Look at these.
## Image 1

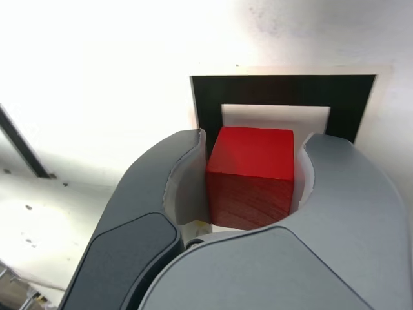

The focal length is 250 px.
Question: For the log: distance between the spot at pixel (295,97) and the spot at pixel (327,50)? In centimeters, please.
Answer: 2.8 cm.

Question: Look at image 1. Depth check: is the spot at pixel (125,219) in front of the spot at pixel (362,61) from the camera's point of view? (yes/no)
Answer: Yes.

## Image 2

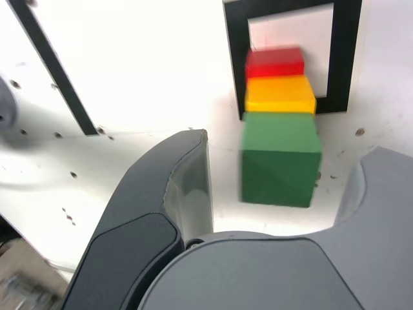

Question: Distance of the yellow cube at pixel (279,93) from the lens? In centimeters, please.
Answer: 15.8 cm.

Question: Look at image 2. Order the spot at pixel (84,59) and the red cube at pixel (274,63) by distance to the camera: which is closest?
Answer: The red cube at pixel (274,63).

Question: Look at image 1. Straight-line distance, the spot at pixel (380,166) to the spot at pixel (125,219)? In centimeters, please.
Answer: 15.5 cm.

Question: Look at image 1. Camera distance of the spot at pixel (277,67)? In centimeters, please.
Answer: 13.3 cm.

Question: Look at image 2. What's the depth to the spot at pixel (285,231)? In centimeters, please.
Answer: 34.2 cm.

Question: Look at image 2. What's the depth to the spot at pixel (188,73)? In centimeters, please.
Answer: 23.3 cm.

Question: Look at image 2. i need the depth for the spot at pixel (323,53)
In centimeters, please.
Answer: 20.1 cm.

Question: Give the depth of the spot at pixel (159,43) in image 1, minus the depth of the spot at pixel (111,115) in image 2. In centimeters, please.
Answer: -13.9 cm.

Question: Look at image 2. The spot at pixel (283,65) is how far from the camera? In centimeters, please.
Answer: 17.4 cm.

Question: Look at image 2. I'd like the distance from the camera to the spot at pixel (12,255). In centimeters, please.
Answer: 243.0 cm.

